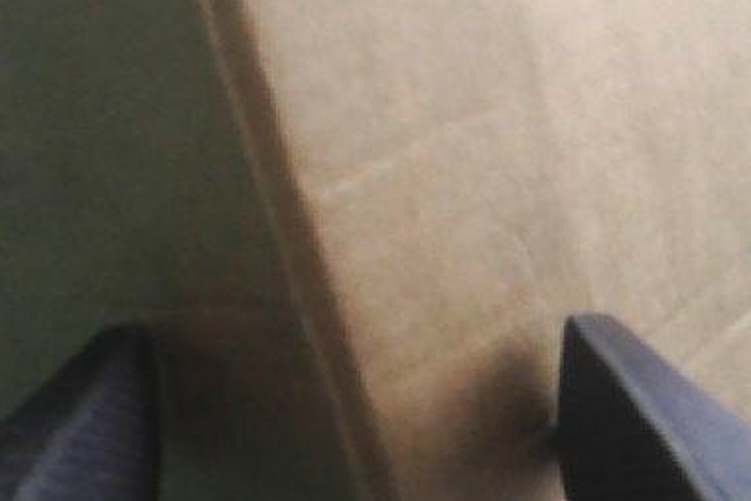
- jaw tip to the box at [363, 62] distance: 4 centimeters
